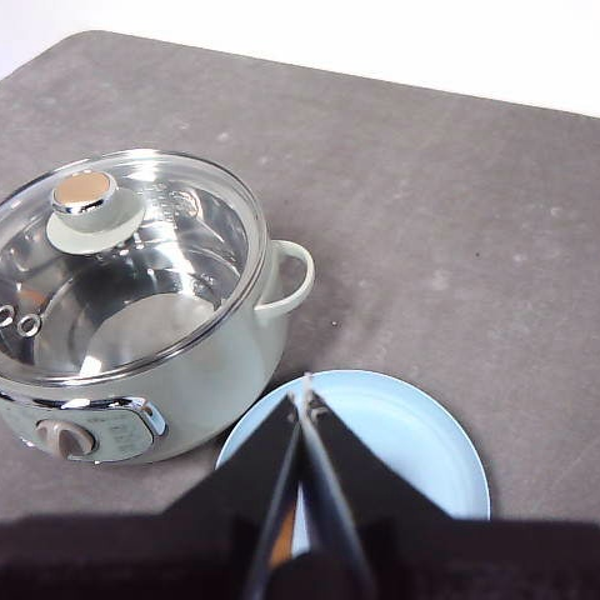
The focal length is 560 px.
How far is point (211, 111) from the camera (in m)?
0.79
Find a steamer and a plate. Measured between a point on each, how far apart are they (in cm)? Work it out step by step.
Steamer: at (210, 368), depth ≈ 39.8 cm
Plate: at (423, 439), depth ≈ 44.5 cm
Difference across the image ≈ 17.2 cm
Depth difference = 44.5 - 39.8 = 4.7 cm
Straight-line distance = sqrt(difference across the image^2 + depth difference^2) = sqrt(17.2^2 + 4.7^2) = 17.8 cm
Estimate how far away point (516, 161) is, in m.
0.66
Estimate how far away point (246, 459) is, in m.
0.10
